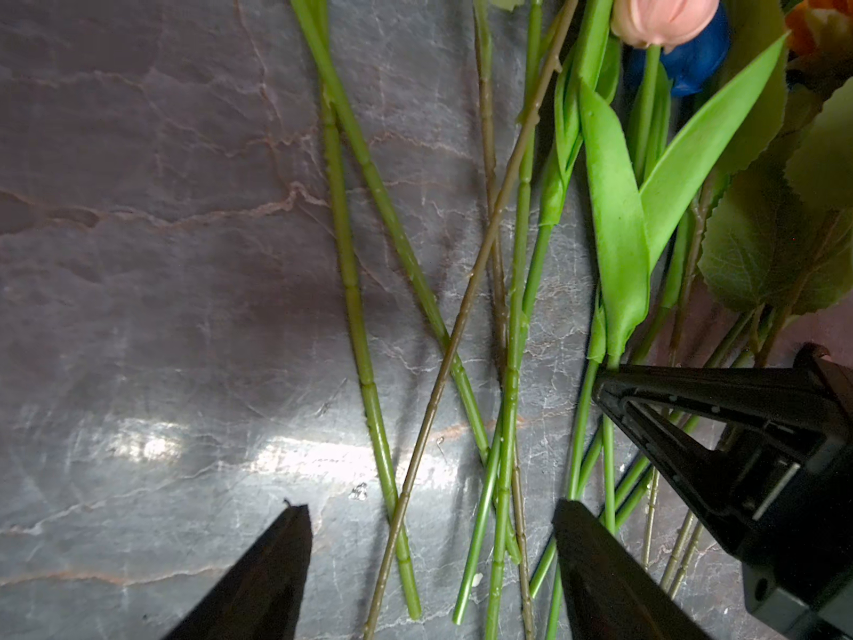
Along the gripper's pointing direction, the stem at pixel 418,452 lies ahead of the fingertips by 4 centimetres.
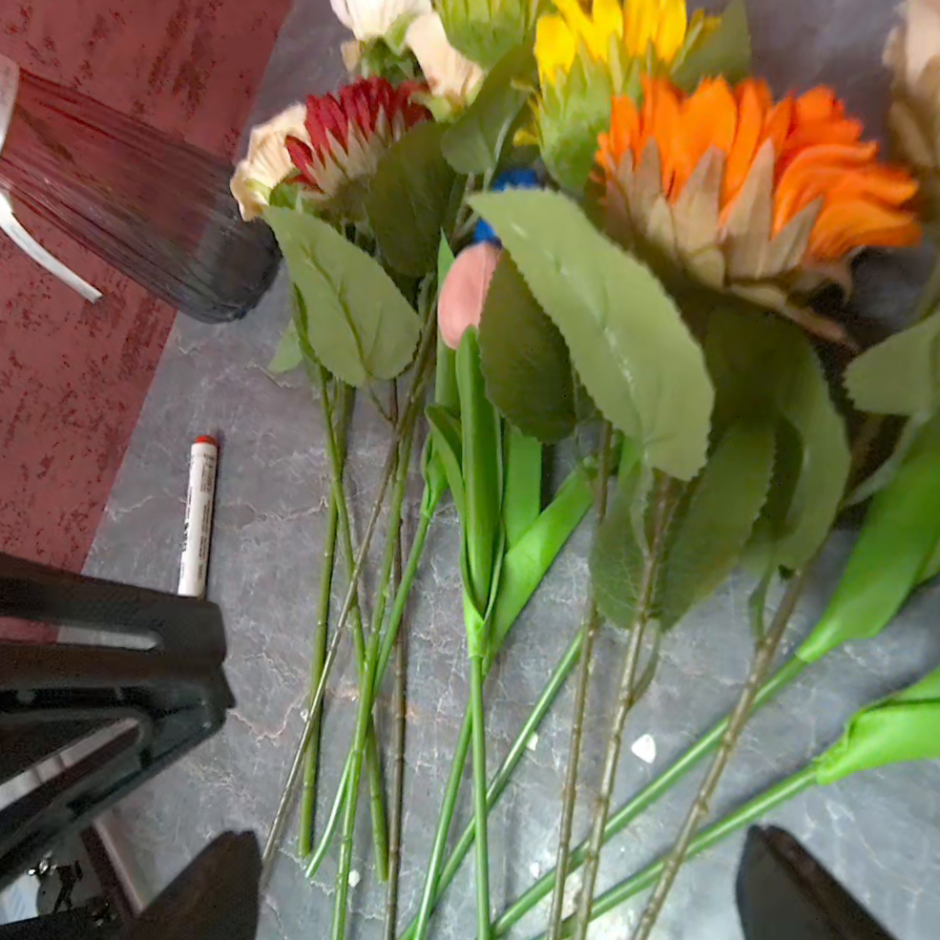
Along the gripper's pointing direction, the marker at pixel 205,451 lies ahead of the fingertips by 35 centimetres.
